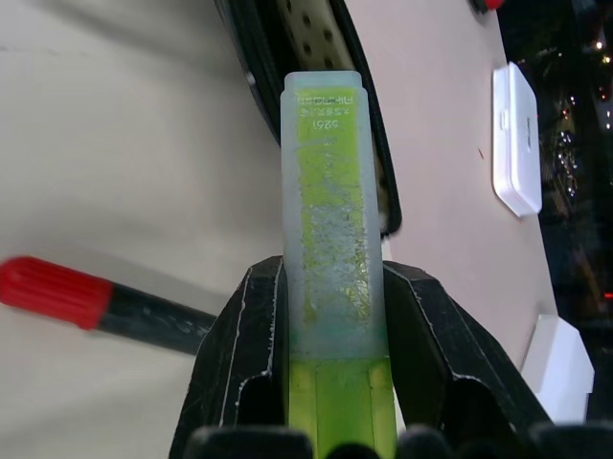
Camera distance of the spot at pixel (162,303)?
~14.6 centimetres
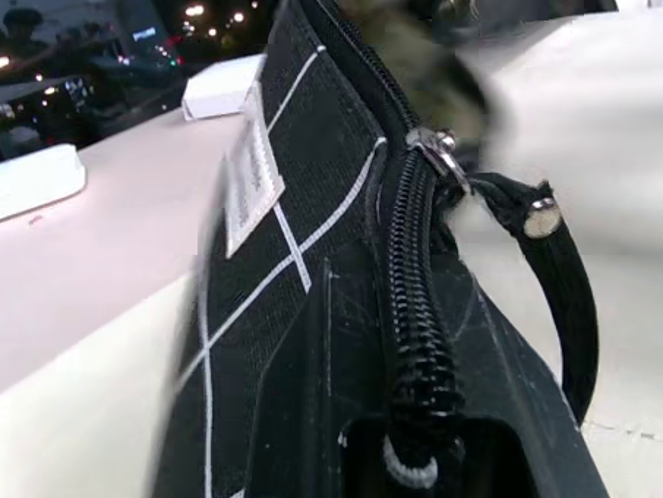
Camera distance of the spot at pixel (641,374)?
~16.8 centimetres
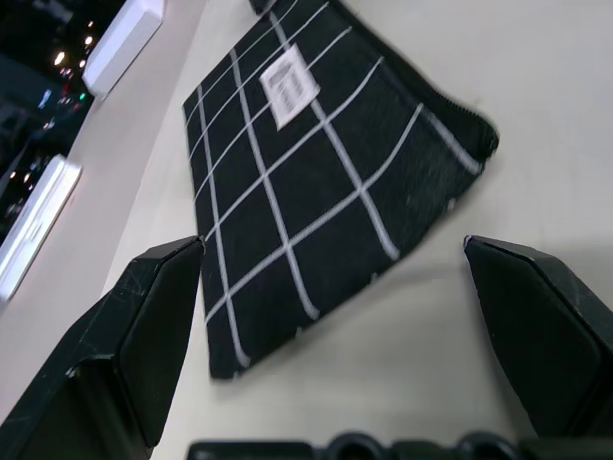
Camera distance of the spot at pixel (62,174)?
~50.5 centimetres
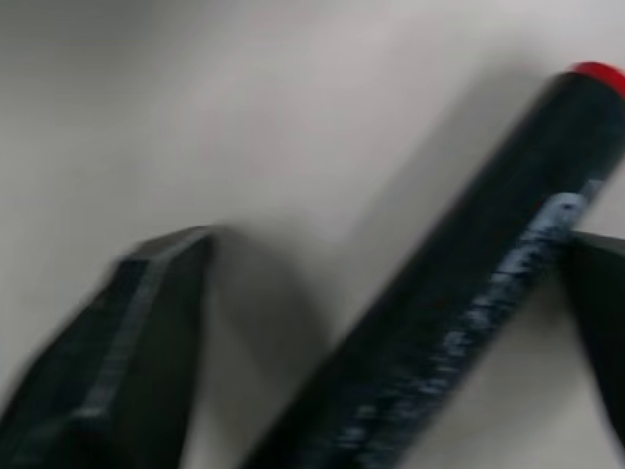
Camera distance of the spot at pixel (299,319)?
~10.8 centimetres
